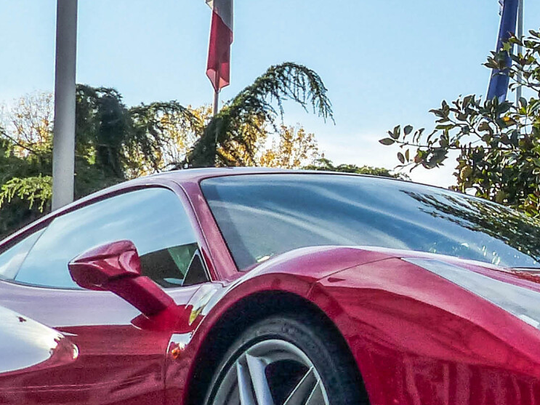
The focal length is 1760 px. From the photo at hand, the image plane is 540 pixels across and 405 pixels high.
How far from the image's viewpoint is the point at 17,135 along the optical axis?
4107 cm

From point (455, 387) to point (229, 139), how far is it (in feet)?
44.5

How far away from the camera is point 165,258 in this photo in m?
4.93

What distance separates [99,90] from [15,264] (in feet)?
48.7

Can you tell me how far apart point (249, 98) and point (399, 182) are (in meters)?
11.8

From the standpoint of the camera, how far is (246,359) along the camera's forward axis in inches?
166

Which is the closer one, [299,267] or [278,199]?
[299,267]

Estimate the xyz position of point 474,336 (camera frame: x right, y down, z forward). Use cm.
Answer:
(44, 29, 374)

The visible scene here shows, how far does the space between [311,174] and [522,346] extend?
5.58 feet

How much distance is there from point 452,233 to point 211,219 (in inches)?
26.7

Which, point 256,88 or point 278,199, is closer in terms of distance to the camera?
point 278,199

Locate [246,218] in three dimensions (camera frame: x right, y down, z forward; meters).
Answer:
(-0.06, 0.04, 4.88)

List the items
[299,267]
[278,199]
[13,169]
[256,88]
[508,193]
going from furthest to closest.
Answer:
[13,169] > [256,88] > [508,193] > [278,199] > [299,267]

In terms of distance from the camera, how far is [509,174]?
995 cm

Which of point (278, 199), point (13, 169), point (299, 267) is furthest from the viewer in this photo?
point (13, 169)

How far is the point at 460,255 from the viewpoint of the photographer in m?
4.74

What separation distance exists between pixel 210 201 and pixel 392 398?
1310 millimetres

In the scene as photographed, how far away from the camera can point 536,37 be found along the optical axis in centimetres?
1007

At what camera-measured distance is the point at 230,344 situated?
4316 millimetres

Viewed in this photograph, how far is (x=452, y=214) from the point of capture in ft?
17.1

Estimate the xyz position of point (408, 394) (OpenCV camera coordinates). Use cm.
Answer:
(30, 41, 380)

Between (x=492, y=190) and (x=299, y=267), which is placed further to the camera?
(x=492, y=190)

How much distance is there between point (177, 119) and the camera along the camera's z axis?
20.7m
